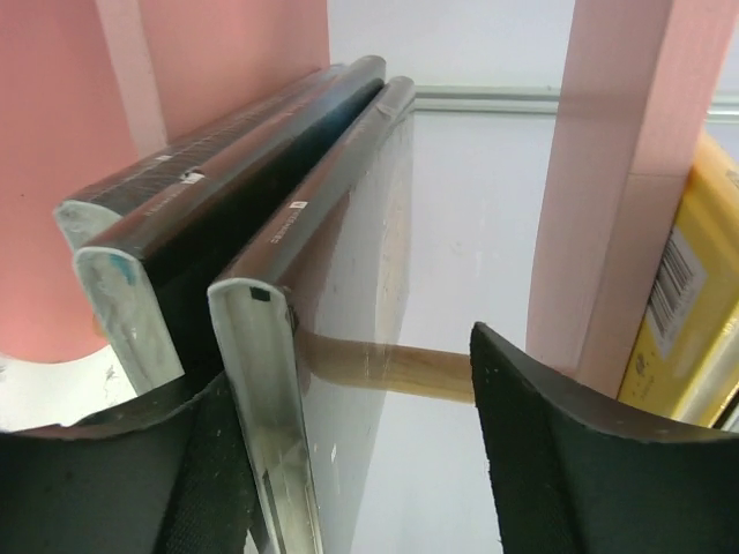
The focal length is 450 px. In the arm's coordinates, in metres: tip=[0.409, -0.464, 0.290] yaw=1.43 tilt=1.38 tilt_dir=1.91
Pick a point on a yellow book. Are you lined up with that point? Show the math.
Yellow book: pixel (681, 375)
Going straight down, the gripper lands at: (371, 335)
Offset right in the picture ≈ -0.011 m, after correcting for the viewing angle (in raw pixels, the point is right of the landing spot)
Offset up in the picture ≈ 0.004 m
Picture right, in the arm's axes = (cos(yaw), sin(yaw)) = (cos(1.43), sin(1.43)) = (0.140, 0.990)
Picture up, in the arm's axes = (-sin(yaw), cos(yaw)) = (-0.990, 0.140)
Move = offset right * picture right + offset up * picture up = -0.011 * (0.140, 0.990) + 0.004 * (-0.990, 0.140) = (-0.005, -0.010) m
Target = tip + move = (0.409, -0.464) + (-0.005, -0.010) = (0.404, -0.474) m
Length of the move = sqrt((-0.005)^2 + (-0.010)^2) = 0.011 m
Lined up (within 0.02 m)? 0.011 < 0.02, so yes
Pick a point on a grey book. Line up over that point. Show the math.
Grey book: pixel (319, 282)
Going straight down, the gripper lands at: (371, 335)
Offset right in the picture ≈ -0.025 m
Offset up in the picture ≈ 0.030 m
Picture right, in the arm's axes = (cos(yaw), sin(yaw)) = (cos(1.43), sin(1.43)) = (0.140, 0.990)
Picture up, in the arm's axes = (-sin(yaw), cos(yaw)) = (-0.990, 0.140)
Move = offset right * picture right + offset up * picture up = -0.025 * (0.140, 0.990) + 0.030 * (-0.990, 0.140) = (-0.033, -0.021) m
Target = tip + move = (0.409, -0.464) + (-0.033, -0.021) = (0.376, -0.485) m
Length of the move = sqrt((-0.033)^2 + (-0.021)^2) = 0.039 m
Lined up already (within 0.02 m)? 0.039 >= 0.02, so no
